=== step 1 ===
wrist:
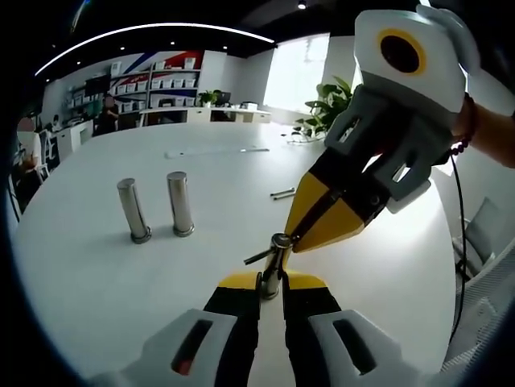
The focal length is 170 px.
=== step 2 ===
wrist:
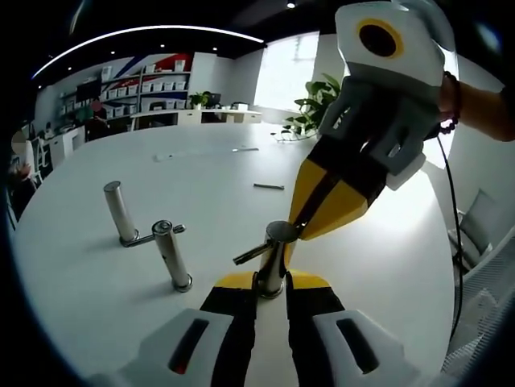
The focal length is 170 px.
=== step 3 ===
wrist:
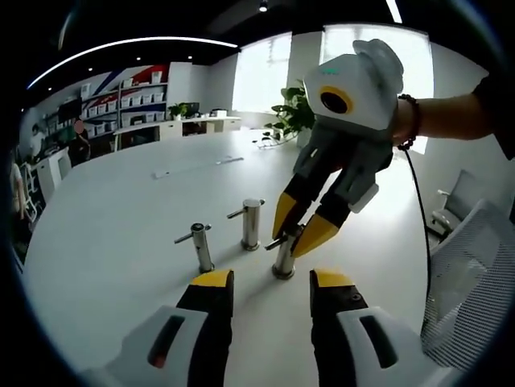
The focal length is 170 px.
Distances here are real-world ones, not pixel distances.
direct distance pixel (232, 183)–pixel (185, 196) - 4 inches
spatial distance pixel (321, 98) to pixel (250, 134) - 40 inches
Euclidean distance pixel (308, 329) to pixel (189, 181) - 15 inches
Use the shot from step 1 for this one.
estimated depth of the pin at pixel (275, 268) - 4 inches
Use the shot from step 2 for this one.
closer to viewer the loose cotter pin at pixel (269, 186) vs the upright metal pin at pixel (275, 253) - the upright metal pin
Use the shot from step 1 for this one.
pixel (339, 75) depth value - 83 inches
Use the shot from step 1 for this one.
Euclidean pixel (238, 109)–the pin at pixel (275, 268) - 144 inches
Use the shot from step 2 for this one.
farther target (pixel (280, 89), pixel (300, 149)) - pixel (280, 89)
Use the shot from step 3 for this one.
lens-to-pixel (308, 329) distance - 5 inches
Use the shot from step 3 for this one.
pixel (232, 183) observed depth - 15 inches
